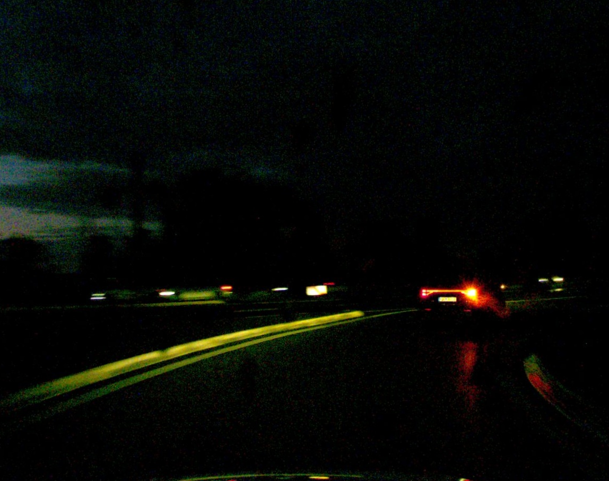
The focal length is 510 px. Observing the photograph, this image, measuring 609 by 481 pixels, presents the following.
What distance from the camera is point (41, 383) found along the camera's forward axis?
645cm

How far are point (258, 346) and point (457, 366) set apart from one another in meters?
4.31

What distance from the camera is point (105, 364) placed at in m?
7.96

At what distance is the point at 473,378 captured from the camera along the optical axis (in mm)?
7831

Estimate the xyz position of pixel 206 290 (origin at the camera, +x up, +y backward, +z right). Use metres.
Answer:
(-3.27, -32.23, -6.25)

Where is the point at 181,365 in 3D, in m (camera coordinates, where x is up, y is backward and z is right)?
(-2.17, -8.75, -2.15)

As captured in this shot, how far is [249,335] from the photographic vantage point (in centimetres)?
1255

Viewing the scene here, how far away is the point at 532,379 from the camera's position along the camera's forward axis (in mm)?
7579

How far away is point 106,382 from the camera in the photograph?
717 cm

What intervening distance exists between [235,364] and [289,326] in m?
5.79

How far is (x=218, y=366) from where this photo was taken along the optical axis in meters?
8.70

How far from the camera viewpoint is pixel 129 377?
757 cm

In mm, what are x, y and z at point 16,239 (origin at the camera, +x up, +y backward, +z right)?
(-72, -48443, -27605)

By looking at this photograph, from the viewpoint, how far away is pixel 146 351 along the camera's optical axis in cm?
926

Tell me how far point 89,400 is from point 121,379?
1305 millimetres
